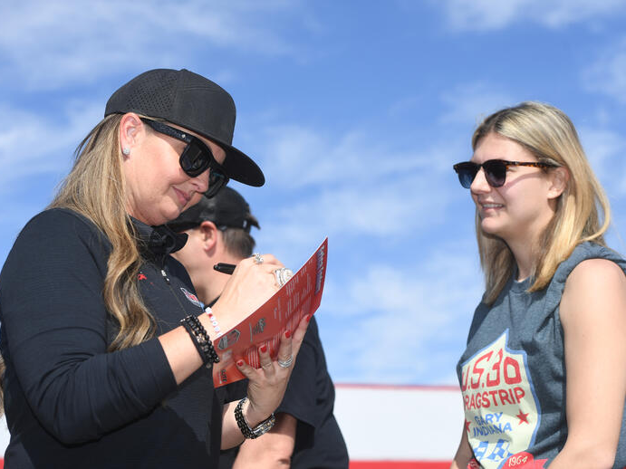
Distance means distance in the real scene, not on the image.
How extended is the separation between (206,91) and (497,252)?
1692 mm

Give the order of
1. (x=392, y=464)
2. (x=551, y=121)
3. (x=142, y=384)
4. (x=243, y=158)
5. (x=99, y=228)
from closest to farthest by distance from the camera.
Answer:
1. (x=142, y=384)
2. (x=99, y=228)
3. (x=243, y=158)
4. (x=551, y=121)
5. (x=392, y=464)

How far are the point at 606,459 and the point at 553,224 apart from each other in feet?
3.28

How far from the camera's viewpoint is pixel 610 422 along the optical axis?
7.02 feet

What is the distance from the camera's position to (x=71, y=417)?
1.53 meters

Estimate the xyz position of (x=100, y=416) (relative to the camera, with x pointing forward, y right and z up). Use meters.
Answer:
(1.54, -0.51, -0.44)

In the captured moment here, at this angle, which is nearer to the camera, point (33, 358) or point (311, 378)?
point (33, 358)

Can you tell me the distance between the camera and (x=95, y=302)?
1.68 meters

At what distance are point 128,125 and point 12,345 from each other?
818 millimetres

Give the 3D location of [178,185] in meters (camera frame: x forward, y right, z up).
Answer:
(2.16, -0.45, 0.17)

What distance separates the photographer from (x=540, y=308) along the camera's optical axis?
2476mm

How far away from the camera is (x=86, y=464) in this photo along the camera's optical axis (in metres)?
1.67

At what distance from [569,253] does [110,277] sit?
1.74 meters

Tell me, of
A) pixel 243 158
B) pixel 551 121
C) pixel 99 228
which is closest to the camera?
pixel 99 228

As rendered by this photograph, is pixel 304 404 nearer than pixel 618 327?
No

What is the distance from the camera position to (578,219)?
8.67 ft

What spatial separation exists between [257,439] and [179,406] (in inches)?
36.0

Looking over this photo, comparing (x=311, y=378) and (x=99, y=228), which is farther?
(x=311, y=378)

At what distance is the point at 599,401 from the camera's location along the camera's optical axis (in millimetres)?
2142

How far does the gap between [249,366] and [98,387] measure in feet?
1.98

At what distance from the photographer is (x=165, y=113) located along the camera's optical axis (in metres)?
2.10

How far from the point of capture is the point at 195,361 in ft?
5.31

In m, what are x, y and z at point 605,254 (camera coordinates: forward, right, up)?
(2.40, 1.12, -0.08)
